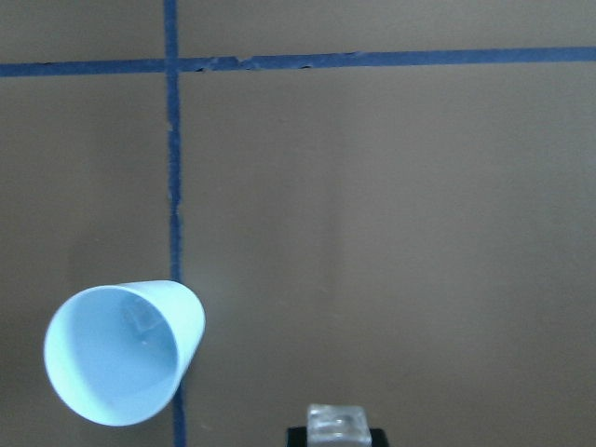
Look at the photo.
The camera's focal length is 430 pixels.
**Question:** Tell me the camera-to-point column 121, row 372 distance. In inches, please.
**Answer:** 11.1

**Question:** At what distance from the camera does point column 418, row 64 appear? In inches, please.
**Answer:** 11.9

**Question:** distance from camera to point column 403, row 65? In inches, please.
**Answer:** 11.9

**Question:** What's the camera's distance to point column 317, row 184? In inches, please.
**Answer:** 12.2

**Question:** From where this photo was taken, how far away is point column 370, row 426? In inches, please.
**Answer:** 12.3

